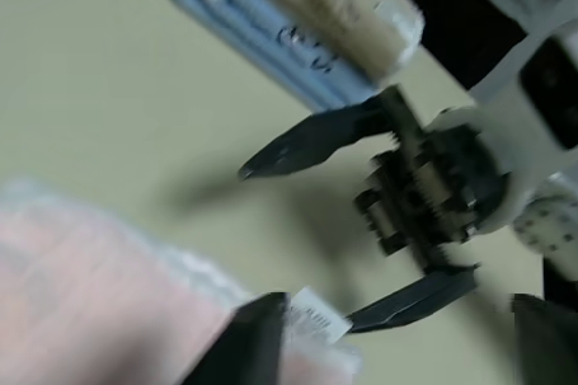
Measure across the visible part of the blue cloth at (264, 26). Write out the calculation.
Actual size ≈ 3.8 cm
Edges: (243, 54), (278, 10)
Apparent size = √((278 − 243)² + (54 − 10)²) = 56 px
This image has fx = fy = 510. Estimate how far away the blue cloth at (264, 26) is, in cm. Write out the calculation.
Distance from the camera = focal length × actual size / apparent size = 510 × 3.8 / 56 = 34.6 cm
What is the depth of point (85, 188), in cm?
21.5
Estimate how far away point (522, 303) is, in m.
0.118
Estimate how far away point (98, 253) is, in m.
0.165
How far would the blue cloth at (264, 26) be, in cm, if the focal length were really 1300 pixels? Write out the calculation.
Distance from the camera = focal length × actual size / apparent size = 1300 × 3.8 / 56 = 88.2 cm
